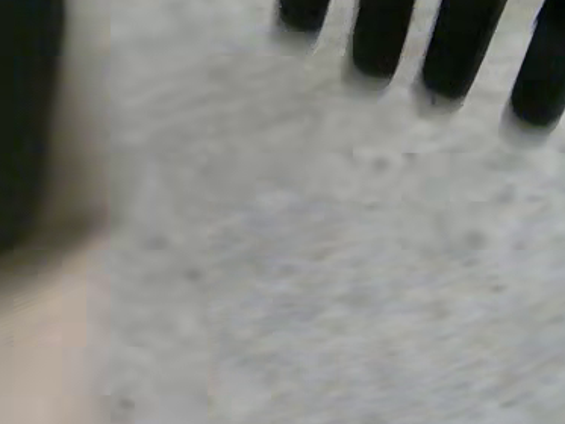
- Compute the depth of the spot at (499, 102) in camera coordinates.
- In camera coordinates, the spot at (499, 102) has a depth of 53.4 centimetres.
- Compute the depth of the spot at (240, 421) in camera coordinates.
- In camera coordinates, the spot at (240, 421) has a depth of 48.8 centimetres.
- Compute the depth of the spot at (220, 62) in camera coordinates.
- In camera coordinates, the spot at (220, 62) has a depth of 53.7 centimetres.
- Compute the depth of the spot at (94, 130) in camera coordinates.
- In camera coordinates, the spot at (94, 130) has a depth of 52.5 centimetres.
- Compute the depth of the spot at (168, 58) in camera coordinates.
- In camera coordinates, the spot at (168, 58) has a depth of 53.7 centimetres.
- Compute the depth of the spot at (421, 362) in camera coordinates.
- In camera coordinates, the spot at (421, 362) has a depth of 49.6 centimetres.
